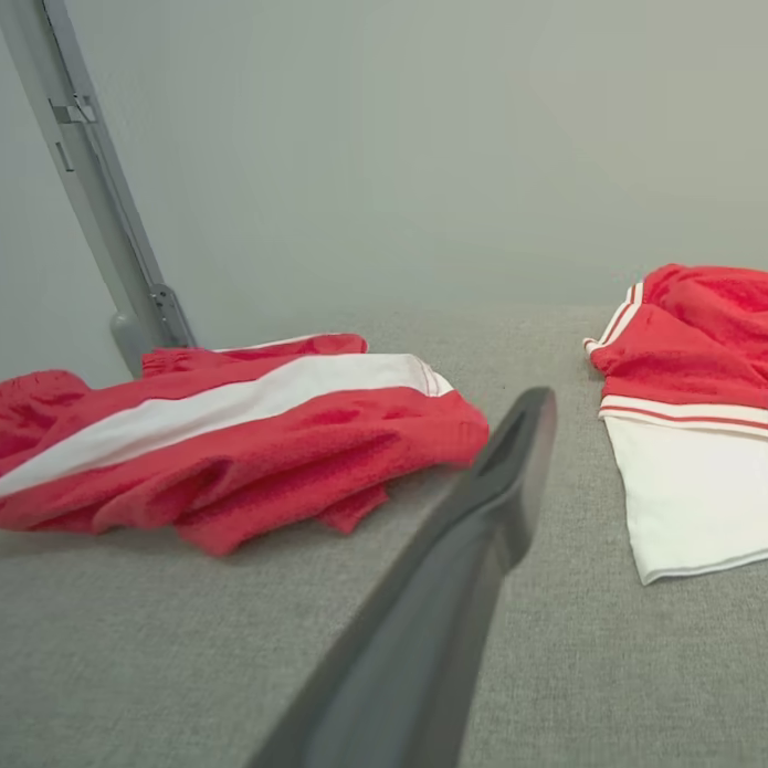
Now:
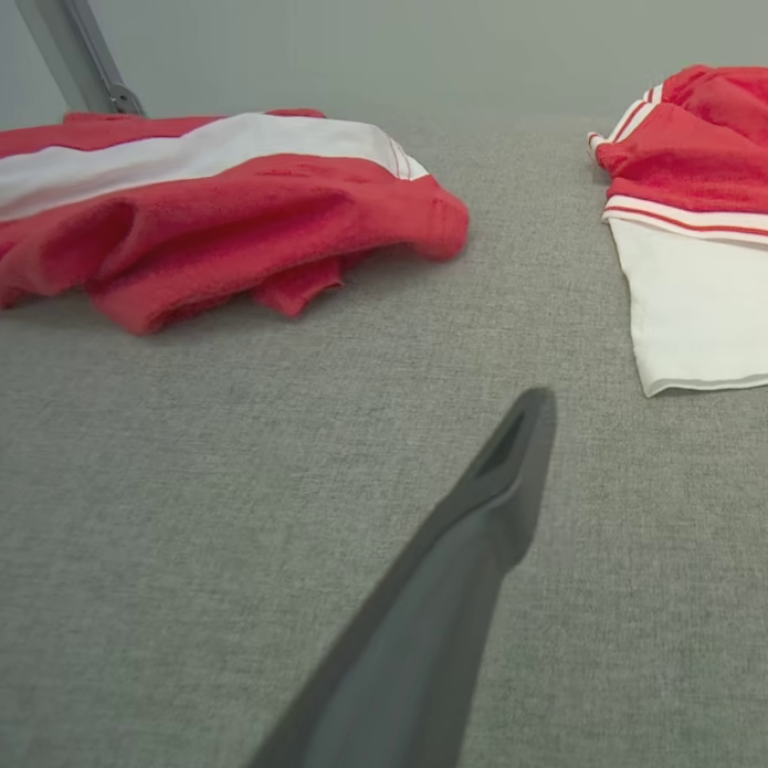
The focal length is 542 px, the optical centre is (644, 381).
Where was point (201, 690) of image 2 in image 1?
out of view
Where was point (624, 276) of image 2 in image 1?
[619, 472]
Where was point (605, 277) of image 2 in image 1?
[603, 473]
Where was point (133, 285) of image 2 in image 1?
[218, 518]
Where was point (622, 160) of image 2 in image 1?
[613, 362]
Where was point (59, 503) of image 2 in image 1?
[158, 719]
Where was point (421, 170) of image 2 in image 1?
[447, 385]
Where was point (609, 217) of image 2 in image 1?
[604, 415]
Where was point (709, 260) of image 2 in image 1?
[689, 449]
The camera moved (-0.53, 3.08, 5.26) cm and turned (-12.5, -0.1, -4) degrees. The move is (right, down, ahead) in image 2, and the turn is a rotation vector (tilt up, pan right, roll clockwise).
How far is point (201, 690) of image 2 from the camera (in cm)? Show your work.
Match in image 1: out of view, so can't triangulate
Depth by eye ≈ 13.3 cm
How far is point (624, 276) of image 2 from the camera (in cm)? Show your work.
Match in image 1: (619, 472)
Lens distortion: small
Without the rotation = (619, 472) rotated by (12.5, 0.1, 4) degrees = (618, 351)
Shift in y = 351 − 276 = 75 px
Pixels from centre = 351 − 381 = -30 px
Depth = (focal length × move down − pixels from centre × move ahead) / shift = (542 × 3.08 − (-30) × 5.26) / 75 = (1669.36 − (-157.8)) / 75 = 1827.16 / 75 = 24.4 cm
